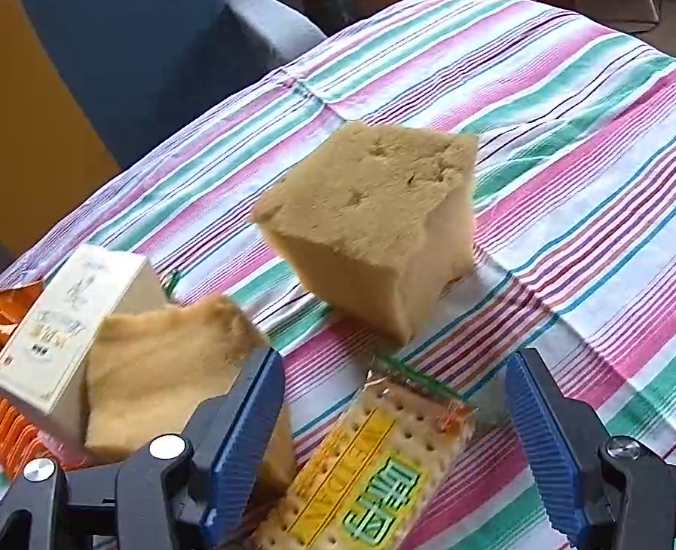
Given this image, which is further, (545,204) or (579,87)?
(579,87)

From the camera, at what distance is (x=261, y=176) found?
1.069ft

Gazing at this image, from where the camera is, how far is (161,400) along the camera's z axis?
0.168 meters

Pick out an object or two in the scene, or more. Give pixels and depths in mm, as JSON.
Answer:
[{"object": "white box", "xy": [71, 330], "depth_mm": 187}, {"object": "cracker packet", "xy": [369, 481], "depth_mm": 151}]

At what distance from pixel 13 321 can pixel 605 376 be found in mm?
390

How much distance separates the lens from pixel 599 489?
2.59 inches

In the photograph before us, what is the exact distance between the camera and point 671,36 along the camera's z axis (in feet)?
3.115

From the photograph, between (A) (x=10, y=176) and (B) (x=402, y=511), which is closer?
(B) (x=402, y=511)

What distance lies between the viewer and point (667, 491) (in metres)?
0.058

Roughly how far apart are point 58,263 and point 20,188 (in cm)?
67.2

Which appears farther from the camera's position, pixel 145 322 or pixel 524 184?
pixel 524 184

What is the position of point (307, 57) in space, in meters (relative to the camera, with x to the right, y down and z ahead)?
(-0.035, -0.213, 0.425)

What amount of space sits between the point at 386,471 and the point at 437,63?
11.63 inches

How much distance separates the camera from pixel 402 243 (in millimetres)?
143

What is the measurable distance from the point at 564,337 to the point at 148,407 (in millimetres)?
165

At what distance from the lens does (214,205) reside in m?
0.330

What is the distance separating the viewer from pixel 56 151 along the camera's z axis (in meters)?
0.845

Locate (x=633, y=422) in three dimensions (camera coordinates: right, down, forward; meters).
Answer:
(0.103, 0.055, 0.135)
